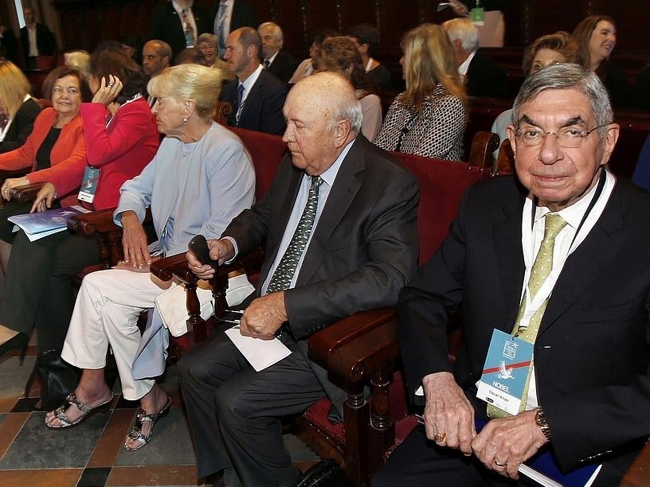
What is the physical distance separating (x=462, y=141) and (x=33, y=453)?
7.64ft

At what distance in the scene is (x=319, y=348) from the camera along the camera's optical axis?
1.64m

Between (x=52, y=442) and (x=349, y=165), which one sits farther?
(x=52, y=442)

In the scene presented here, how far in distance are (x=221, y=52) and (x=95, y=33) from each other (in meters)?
4.65

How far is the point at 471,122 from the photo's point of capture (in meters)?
3.43

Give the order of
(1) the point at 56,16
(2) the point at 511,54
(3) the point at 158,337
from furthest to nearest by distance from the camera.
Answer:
(1) the point at 56,16
(2) the point at 511,54
(3) the point at 158,337

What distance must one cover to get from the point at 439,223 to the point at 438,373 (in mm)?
652

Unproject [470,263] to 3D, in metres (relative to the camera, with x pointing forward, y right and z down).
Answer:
(1.63, 0.36, 0.05)

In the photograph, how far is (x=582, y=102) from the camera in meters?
1.43

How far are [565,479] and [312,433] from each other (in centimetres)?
77

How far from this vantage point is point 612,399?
1.36 m

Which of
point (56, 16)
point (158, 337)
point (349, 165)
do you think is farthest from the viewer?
point (56, 16)

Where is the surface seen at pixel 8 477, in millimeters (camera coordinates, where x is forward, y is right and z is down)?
(2408, -1210, 894)

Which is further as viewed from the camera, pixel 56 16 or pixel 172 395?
pixel 56 16

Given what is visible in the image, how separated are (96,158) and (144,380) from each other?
3.38 ft

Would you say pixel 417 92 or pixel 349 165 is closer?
pixel 349 165

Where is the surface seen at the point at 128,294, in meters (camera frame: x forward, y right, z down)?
(2.44, -0.75, 0.19)

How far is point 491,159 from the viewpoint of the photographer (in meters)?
2.45

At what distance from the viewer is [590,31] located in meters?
3.64

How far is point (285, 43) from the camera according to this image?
7679 mm

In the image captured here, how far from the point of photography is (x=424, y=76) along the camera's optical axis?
10.5 ft

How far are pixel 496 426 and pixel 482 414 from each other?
0.23 m

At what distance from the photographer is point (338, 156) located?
2067 millimetres
